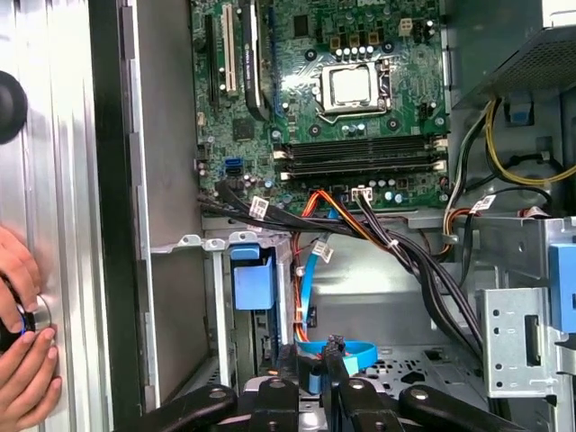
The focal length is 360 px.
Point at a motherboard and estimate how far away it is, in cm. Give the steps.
Location: (319, 94)
Edges: (196, 106), (445, 106)
Apparent size = 445 - 196 = 249 px
Actual size: about 24.5 cm
Depth = focal length * actual size / apparent size = 360 * 24.5 / 249 = 35.4 cm
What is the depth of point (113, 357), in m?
0.209
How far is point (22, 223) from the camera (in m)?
0.409
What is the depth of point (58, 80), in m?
0.401
